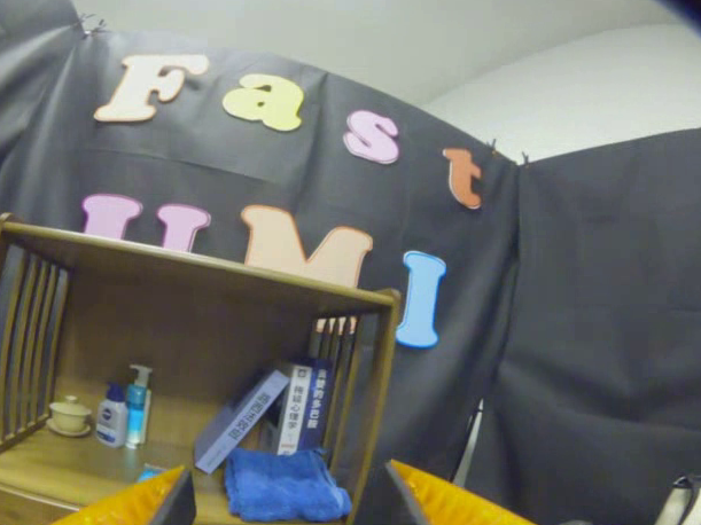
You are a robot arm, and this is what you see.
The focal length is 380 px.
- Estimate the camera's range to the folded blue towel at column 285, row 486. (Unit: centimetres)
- 42.2 centimetres
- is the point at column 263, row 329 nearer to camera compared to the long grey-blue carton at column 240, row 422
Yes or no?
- No
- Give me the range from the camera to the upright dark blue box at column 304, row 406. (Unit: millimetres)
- 594 millimetres
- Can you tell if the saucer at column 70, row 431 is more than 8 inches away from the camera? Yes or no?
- Yes
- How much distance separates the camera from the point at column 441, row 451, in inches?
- 39.3 inches
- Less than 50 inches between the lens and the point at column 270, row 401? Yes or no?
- Yes
